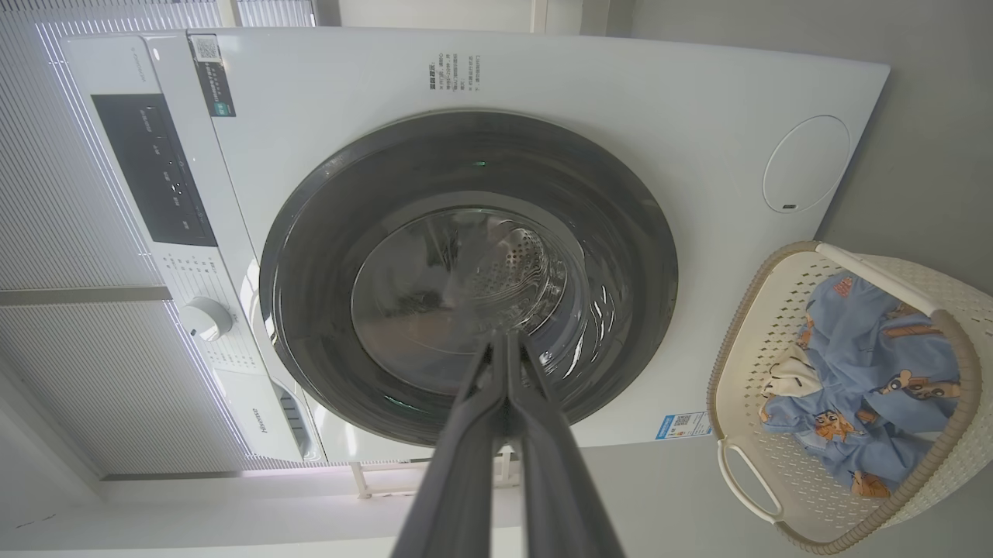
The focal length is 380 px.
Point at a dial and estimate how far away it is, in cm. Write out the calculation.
Position in the image: (205, 318)
Opposite edges: (190, 334), (221, 303)
Span in the image = sqrt((221 - 190)**2 + (334 - 303)**2) = 44 px
Actual span ~ 5.2 cm
Depth = focal length * actual span / span in the image = 380 * 5.2 / 44 = 44.9 cm
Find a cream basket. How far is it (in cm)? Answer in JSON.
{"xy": [745, 373], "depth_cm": 50.7}
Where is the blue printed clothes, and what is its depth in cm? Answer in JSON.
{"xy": [876, 373], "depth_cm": 32.9}
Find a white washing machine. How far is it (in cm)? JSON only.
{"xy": [698, 100], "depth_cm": 38.0}
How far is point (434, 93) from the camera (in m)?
0.36
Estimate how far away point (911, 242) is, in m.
0.39
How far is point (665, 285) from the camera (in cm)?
44.3
